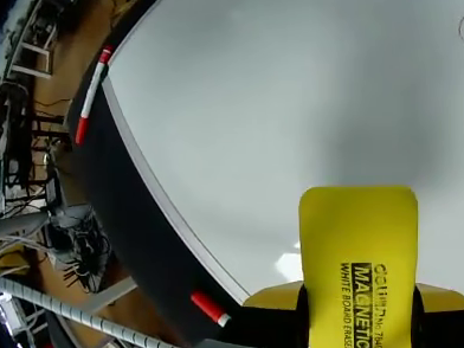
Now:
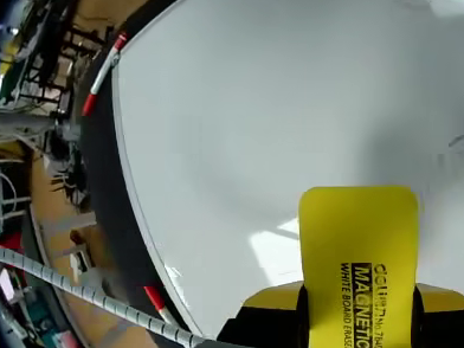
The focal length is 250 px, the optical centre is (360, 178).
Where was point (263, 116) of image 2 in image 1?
[292, 38]
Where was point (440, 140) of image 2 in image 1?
[452, 18]
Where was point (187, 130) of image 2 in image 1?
[209, 82]
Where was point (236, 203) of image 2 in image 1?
[286, 125]
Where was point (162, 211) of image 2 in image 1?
[195, 181]
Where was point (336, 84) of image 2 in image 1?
out of view
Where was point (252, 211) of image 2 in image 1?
[308, 125]
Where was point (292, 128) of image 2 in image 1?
[325, 37]
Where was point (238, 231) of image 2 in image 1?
[296, 155]
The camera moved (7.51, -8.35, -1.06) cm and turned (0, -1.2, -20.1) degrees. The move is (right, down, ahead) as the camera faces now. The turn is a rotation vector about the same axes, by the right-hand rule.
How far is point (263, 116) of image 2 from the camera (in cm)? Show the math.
Match in image 1: (292, 38)
Lens distortion: too large to triangulate
Depth by eye ≈ 20.3 cm
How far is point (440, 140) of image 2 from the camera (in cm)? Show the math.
Match in image 1: (452, 18)
Lens distortion: too large to triangulate
Depth by eye ≈ 20.6 cm
